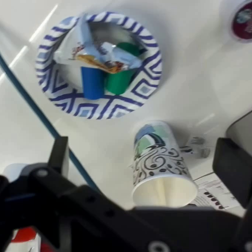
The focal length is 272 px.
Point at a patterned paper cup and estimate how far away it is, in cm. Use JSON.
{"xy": [158, 159], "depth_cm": 35.8}
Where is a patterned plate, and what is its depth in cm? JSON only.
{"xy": [153, 64], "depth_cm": 31.8}
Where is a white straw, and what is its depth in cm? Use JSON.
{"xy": [160, 193], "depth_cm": 39.9}
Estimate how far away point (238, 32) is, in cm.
27.6
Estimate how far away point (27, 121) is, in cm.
43.2
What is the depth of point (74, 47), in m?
0.29
